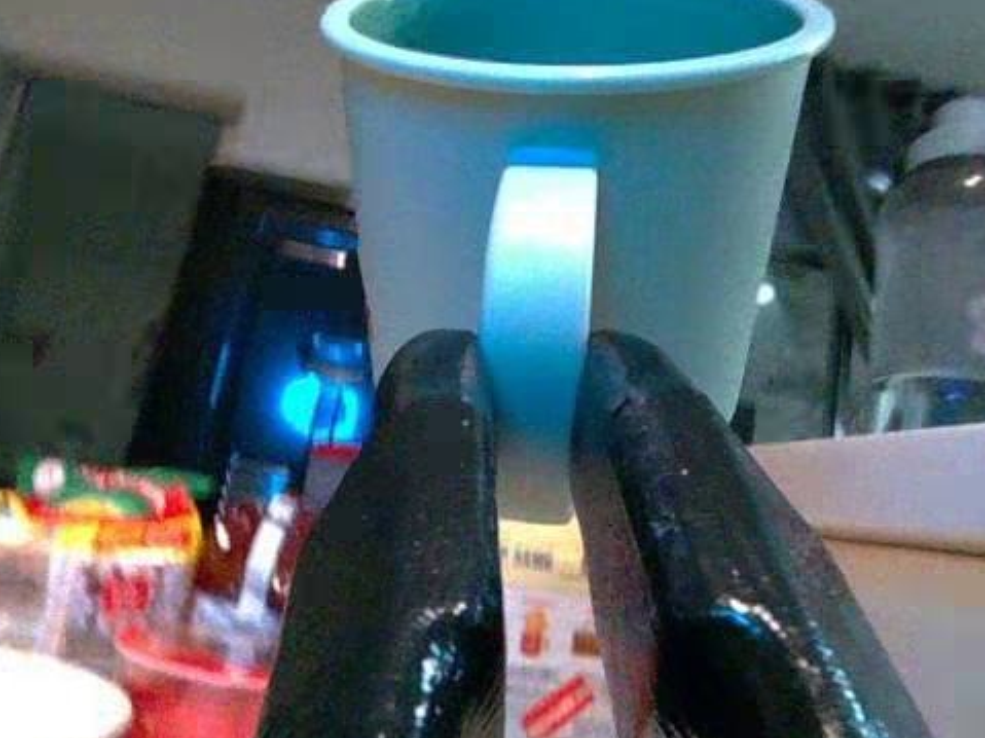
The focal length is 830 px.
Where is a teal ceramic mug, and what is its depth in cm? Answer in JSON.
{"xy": [572, 130], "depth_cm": 10.7}
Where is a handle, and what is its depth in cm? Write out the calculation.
Location: (545, 212)
Edge pixels: (517, 518), (548, 165)
Apparent size = sqrt((548 - 517)^2 + (518 - 165)^2) = 354 px
Physical size ≈ 4.3 cm
Distance = focal length * physical size / apparent size = 830 * 4.3 / 354 = 10.1 cm
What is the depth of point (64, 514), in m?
0.540
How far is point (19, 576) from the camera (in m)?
0.513
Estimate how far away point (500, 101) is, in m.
0.107
